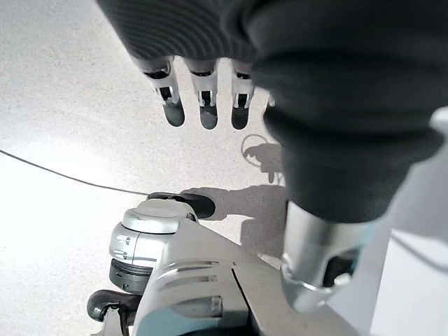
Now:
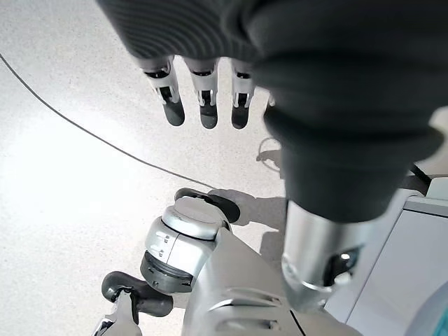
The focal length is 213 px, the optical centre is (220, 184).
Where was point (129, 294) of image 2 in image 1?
[116, 310]
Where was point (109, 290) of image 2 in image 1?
[95, 309]
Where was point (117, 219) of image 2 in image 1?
[89, 238]
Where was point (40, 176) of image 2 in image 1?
out of view
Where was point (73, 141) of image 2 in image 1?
[25, 166]
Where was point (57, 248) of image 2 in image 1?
[29, 281]
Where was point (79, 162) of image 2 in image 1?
[36, 188]
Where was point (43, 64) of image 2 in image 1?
out of view
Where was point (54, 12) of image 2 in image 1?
out of view
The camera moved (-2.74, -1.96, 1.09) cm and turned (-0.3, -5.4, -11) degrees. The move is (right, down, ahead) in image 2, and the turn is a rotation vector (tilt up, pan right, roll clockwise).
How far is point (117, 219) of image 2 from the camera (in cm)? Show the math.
Same point in image 1: (89, 238)
Lens distortion: small
With the camera's turn undone = (89, 238) rotated by (0.3, 5.4, 11) degrees = (108, 211)
Parallax in x = 108 - 117 = -9 px, too small to triangulate
Depth by eye: about 57.7 cm
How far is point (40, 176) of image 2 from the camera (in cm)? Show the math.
Same point in image 1: out of view, so can't triangulate
Depth by eye: about 55.2 cm
